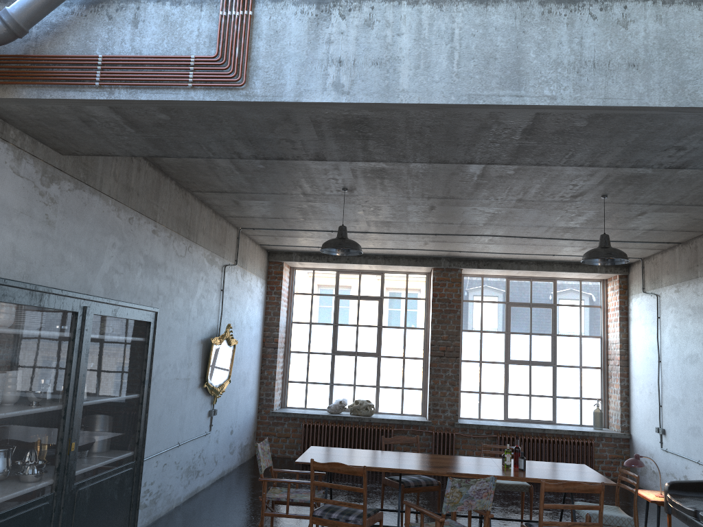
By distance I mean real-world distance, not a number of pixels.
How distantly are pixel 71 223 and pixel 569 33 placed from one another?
3.97m

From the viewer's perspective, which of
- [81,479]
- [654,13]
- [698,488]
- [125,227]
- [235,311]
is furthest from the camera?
[235,311]

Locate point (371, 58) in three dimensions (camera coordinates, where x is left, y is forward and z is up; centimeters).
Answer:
(-11, 354, 119)

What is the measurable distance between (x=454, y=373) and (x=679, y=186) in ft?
19.5

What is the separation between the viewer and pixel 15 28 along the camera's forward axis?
11.7ft

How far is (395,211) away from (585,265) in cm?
506

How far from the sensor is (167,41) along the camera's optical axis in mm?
3678

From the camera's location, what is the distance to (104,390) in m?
4.49

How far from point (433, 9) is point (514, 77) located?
0.62 meters

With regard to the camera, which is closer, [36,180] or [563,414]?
[36,180]

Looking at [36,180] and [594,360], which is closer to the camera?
[36,180]

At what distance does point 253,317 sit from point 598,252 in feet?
20.8

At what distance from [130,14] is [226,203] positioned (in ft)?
14.8

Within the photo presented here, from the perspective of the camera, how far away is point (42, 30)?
3.77m

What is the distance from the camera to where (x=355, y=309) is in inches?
492

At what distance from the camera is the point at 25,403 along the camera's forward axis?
3557 millimetres

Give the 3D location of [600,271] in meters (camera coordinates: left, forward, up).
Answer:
(-4.63, 11.32, -0.15)

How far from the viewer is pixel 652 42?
3410 mm

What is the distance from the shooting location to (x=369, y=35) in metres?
3.57

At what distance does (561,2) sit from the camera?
349cm

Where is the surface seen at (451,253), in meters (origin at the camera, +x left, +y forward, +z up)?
(-1.83, 11.15, 0.18)

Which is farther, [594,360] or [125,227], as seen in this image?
[594,360]

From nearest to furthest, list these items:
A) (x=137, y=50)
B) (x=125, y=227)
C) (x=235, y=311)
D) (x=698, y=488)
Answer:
(x=137, y=50) → (x=125, y=227) → (x=698, y=488) → (x=235, y=311)
